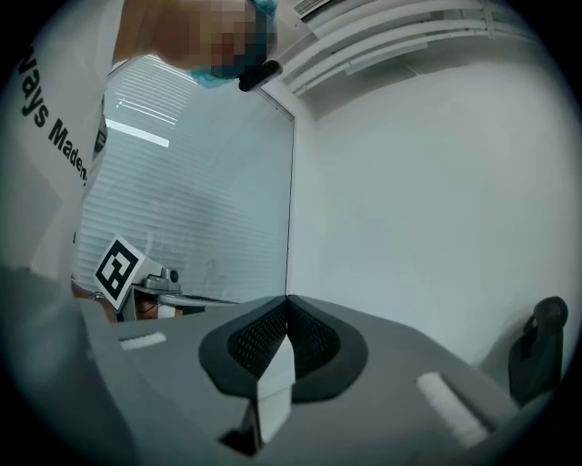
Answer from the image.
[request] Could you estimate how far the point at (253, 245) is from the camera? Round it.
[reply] Around 60 centimeters
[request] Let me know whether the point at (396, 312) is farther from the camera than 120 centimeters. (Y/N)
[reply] N
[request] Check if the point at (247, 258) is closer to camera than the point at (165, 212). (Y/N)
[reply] N
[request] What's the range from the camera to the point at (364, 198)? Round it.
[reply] Around 78 centimeters
